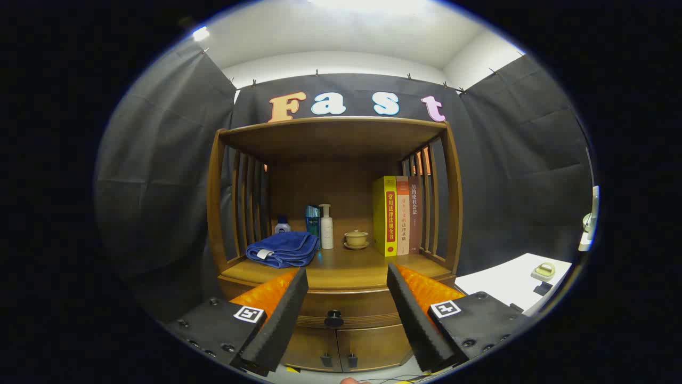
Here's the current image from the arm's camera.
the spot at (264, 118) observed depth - 83 centimeters.
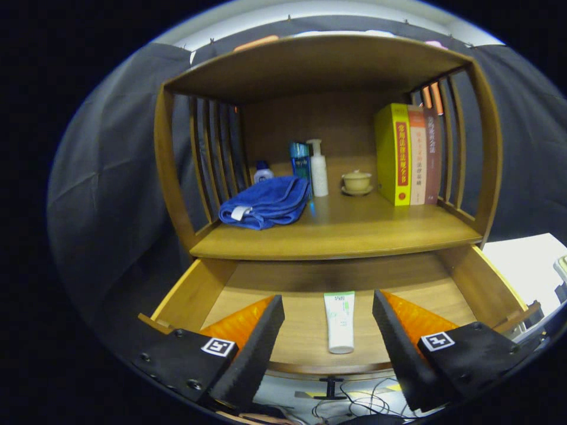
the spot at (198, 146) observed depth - 43 centimeters.
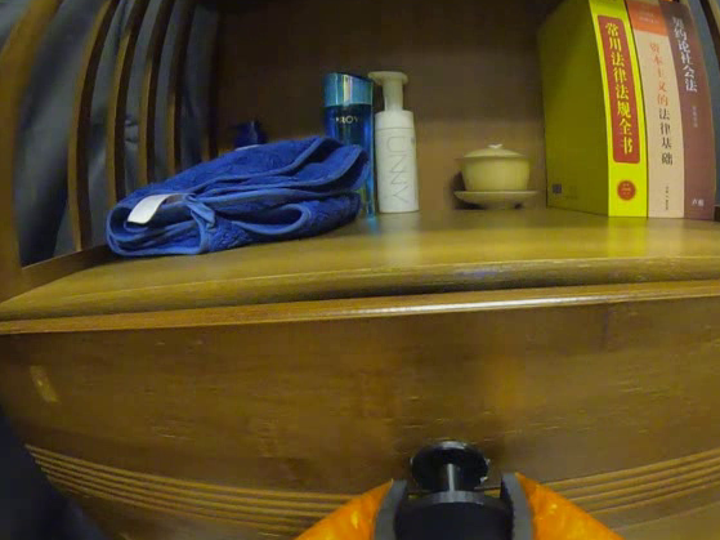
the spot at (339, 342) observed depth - 14 centimeters.
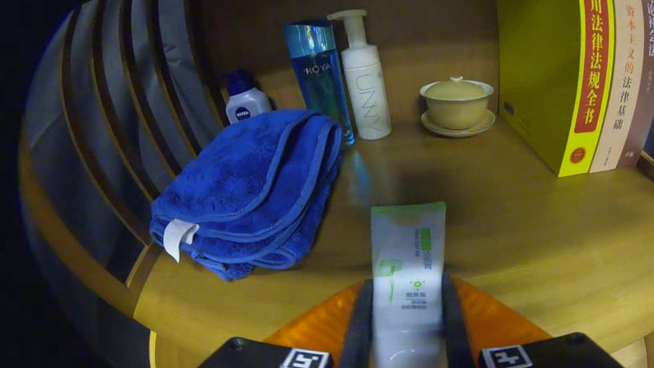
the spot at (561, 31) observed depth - 13 centimeters.
